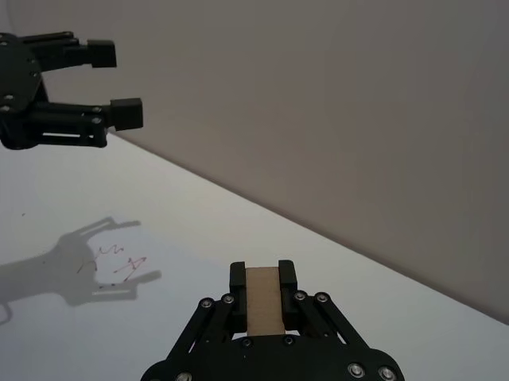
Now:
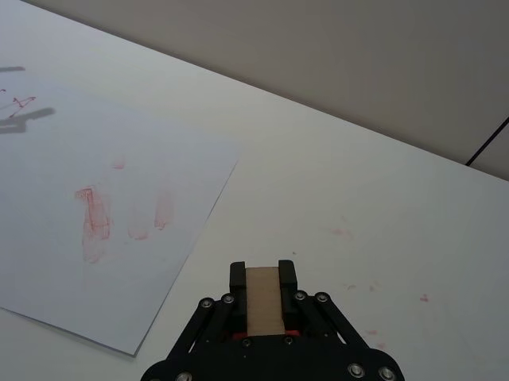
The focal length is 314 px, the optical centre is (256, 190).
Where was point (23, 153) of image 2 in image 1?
[128, 323]
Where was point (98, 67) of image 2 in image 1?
[198, 222]
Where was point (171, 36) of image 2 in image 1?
[263, 189]
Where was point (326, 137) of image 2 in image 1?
[416, 321]
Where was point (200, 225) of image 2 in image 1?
out of view
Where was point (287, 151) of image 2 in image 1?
[375, 338]
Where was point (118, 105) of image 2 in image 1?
[213, 268]
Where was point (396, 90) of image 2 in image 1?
[494, 271]
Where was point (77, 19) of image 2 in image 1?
[184, 165]
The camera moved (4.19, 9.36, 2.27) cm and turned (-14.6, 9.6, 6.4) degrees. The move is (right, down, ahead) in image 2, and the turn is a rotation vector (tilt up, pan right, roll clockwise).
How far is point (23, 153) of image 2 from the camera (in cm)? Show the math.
Same point in image 1: (128, 323)
Lens distortion: small
Corrected for the turn = (128, 323) rotated by (14.6, -9.6, -6.4) degrees = (87, 259)
Shift in y = 259 - 153 = 106 px
Pixels from centre = 259 - 190 = 69 px
Depth = (focal length * move down - pixels from centre * move ahead) / shift = (314 * 9.36 - 69 * 2.27) / 106 = (2939.04 - 156.63) / 106 = 2782.41 / 106 = 26.2 cm
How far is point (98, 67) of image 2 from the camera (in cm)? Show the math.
Same point in image 1: (198, 222)
Lens distortion: small
Corrected for the turn = (198, 222) rotated by (14.6, -9.6, -6.4) degrees = (140, 151)
Shift in y = 151 - 67 = 84 px
Pixels from centre = 151 - 190 = -39 px
Depth = (focal length * move down - pixels from centre * move ahead) / shift = (314 * 9.36 - (-39) * 2.27) / 84 = (2939.04 - (-88.53)) / 84 = 3027.57 / 84 = 36.0 cm
